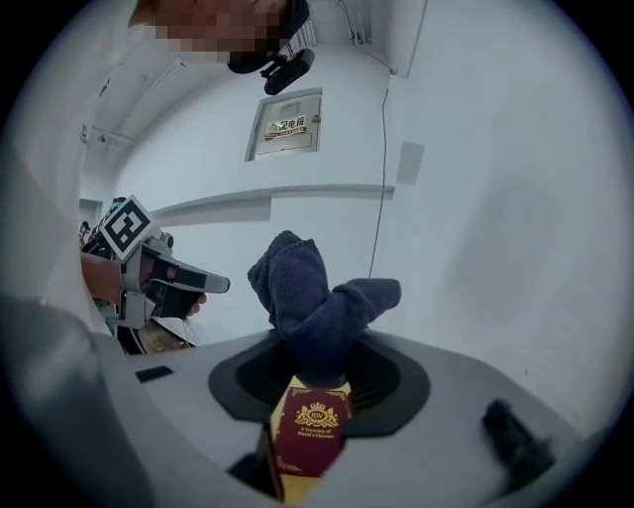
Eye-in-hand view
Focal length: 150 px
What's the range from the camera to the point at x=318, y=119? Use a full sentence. The point at x=318, y=119 lies at roughly 72.1 cm from the camera.
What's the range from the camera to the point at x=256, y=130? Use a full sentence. The point at x=256, y=130 lies at roughly 79.8 cm from the camera.
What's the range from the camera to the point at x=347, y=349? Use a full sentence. The point at x=347, y=349 lies at roughly 7.8 cm from the camera.
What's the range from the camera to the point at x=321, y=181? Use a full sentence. The point at x=321, y=181 lies at roughly 69.2 cm from the camera.
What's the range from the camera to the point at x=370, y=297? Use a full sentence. The point at x=370, y=297 lies at roughly 9.3 cm from the camera.
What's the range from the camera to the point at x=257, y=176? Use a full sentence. The point at x=257, y=176 lies at roughly 76.0 cm from the camera.
